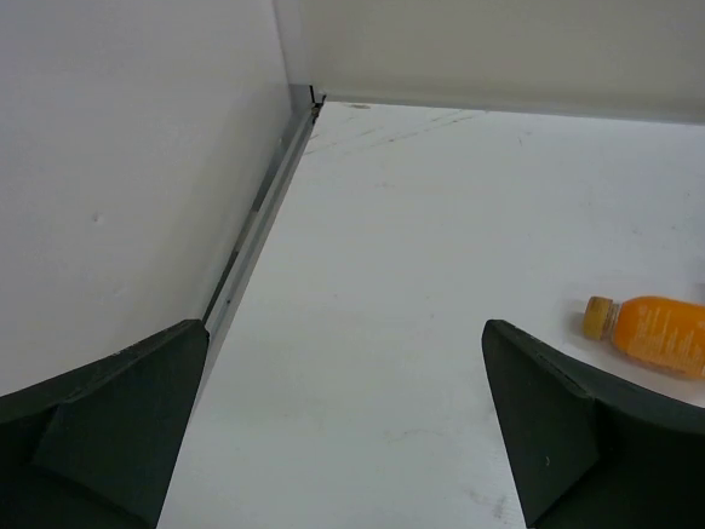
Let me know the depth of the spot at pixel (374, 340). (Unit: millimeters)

About 474 millimeters

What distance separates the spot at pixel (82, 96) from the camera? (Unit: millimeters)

About 361 millimeters

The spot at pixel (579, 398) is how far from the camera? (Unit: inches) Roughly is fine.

About 3 inches

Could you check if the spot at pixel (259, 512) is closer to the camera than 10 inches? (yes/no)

No

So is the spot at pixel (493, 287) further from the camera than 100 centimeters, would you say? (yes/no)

No

